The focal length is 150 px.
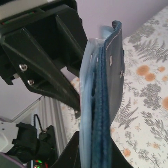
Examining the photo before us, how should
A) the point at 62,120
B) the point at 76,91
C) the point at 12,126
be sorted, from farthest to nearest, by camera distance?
1. the point at 62,120
2. the point at 12,126
3. the point at 76,91

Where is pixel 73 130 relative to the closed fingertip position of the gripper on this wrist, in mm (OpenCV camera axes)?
(-41, 121, 402)

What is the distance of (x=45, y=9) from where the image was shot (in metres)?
0.15

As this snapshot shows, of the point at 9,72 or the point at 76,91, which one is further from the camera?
the point at 9,72

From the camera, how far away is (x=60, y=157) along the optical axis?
6.3cm

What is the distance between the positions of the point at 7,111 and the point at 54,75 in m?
0.74

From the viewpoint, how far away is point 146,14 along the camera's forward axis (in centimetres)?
62.3

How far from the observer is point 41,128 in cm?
57.1

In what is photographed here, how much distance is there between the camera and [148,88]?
0.42 meters

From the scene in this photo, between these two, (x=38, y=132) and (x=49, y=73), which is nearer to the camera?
(x=49, y=73)

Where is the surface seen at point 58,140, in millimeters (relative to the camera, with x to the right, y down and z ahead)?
(-85, 191, 513)

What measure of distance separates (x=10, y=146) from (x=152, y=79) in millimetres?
423

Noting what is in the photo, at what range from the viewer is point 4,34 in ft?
0.40

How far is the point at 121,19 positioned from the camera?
610mm

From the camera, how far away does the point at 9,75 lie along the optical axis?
161 mm

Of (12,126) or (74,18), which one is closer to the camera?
(74,18)

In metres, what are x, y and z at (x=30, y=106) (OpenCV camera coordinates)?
(-0.264, 0.112, 0.750)

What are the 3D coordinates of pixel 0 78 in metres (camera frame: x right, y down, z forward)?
(-0.347, -0.024, 0.637)

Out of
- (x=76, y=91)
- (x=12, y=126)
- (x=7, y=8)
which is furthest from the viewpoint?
(x=12, y=126)

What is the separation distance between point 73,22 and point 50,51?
0.04 metres

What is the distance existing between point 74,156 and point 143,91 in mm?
402

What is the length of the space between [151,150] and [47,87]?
0.978 feet

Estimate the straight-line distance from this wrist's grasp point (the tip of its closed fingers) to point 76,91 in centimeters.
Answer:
3.7

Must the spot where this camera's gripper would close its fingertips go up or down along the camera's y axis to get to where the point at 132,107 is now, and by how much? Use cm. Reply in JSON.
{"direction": "down", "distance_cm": 3.2}

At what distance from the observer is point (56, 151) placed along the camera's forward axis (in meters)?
0.48

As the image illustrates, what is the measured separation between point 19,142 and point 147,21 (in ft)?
2.02

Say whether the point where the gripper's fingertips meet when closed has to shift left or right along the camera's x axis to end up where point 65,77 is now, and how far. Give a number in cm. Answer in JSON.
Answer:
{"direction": "left", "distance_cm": 2.0}
